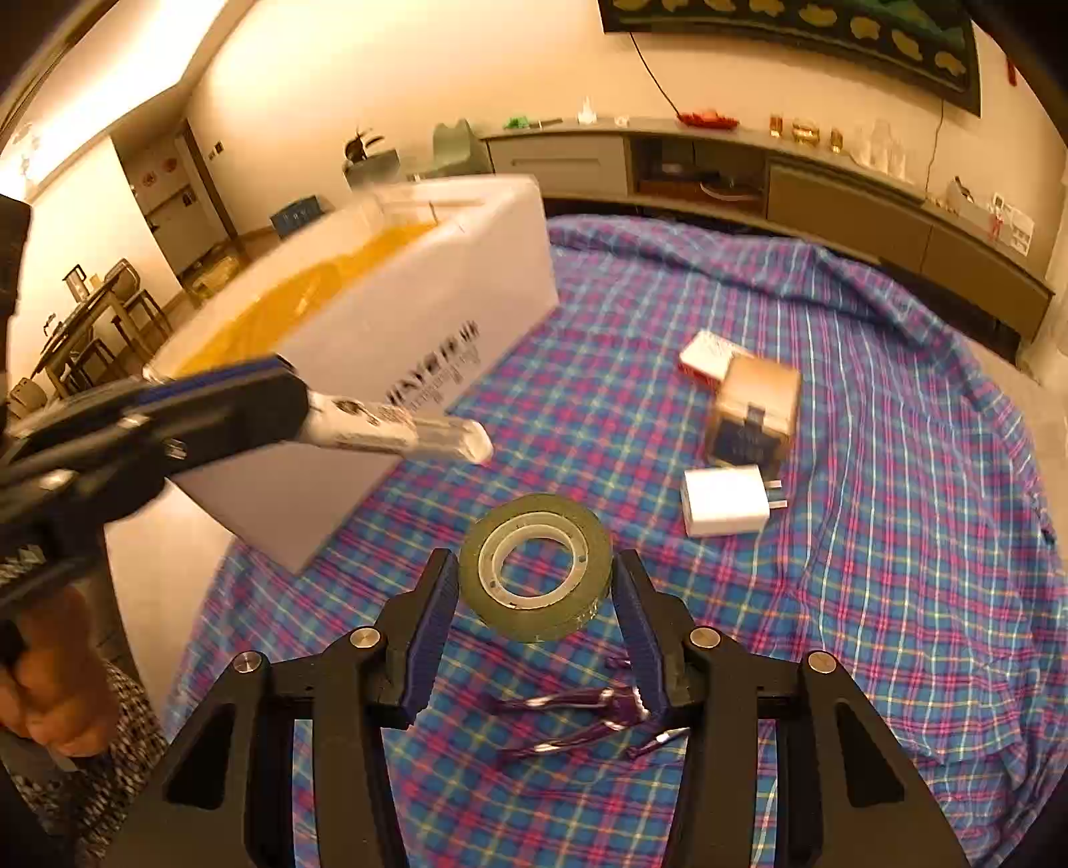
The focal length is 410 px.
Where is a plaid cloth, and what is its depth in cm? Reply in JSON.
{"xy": [584, 417], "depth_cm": 26.3}
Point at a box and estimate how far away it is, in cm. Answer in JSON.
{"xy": [754, 408], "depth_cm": 18.6}
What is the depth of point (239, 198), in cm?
293.6
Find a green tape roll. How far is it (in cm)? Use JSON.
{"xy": [551, 616], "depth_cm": 10.5}
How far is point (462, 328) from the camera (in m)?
0.261
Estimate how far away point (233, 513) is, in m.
0.172
